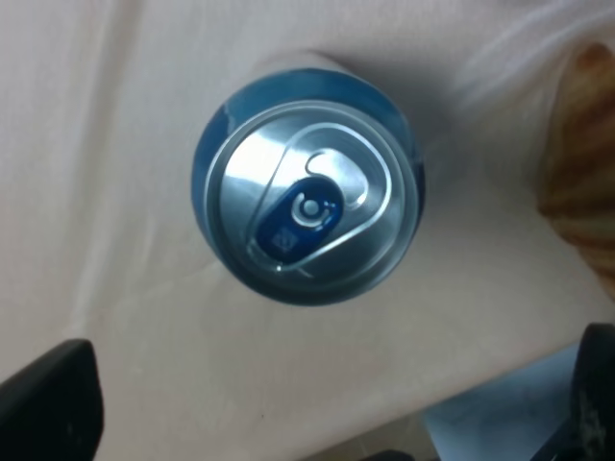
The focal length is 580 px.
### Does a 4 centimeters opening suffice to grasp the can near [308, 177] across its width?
no

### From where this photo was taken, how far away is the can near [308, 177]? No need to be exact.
Estimated at 15 centimeters.

